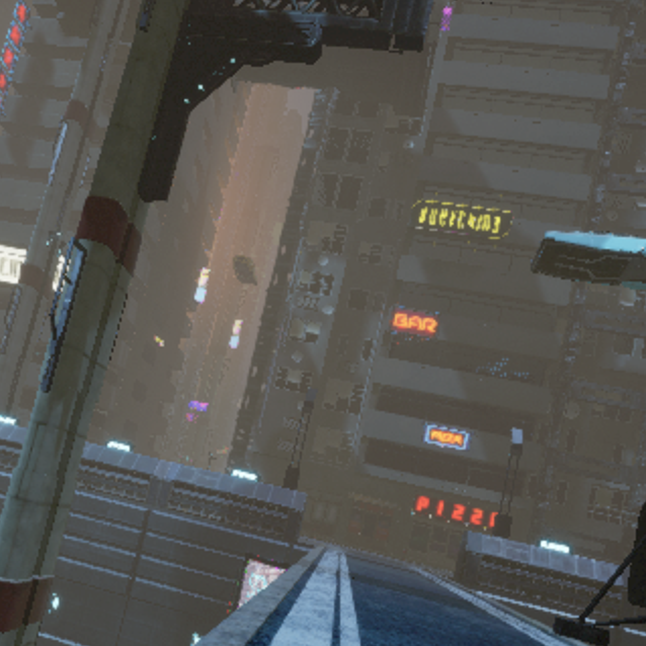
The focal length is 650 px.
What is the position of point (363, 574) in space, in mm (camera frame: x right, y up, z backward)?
(949, -6002, -14956)

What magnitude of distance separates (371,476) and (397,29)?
2403 cm

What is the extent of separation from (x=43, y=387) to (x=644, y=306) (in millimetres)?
36100

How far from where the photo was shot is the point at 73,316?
14307mm

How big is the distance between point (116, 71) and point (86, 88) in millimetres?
11850

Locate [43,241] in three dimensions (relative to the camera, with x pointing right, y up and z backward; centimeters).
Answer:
(-1418, 401, -3208)

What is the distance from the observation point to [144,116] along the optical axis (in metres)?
16.3

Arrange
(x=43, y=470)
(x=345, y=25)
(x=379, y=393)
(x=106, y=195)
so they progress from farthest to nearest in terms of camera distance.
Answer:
(x=379, y=393)
(x=345, y=25)
(x=106, y=195)
(x=43, y=470)

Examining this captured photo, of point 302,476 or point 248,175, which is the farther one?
point 248,175

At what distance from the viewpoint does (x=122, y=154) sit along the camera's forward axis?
15.6m

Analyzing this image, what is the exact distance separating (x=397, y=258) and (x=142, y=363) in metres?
19.4

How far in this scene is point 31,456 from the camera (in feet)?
43.9

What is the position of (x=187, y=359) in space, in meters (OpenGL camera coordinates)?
(-15.10, -4.22, -70.24)

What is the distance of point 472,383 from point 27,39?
1503 inches

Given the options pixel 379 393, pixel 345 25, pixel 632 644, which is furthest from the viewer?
pixel 379 393

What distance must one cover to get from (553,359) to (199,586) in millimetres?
22381

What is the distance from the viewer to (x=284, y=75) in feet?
136

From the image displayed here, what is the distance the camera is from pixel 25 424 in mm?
38007

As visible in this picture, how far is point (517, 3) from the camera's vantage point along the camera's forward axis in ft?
143

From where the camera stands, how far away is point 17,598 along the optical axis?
12.7 meters

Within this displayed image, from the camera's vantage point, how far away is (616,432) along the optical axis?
3967 centimetres

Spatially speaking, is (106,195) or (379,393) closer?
(106,195)
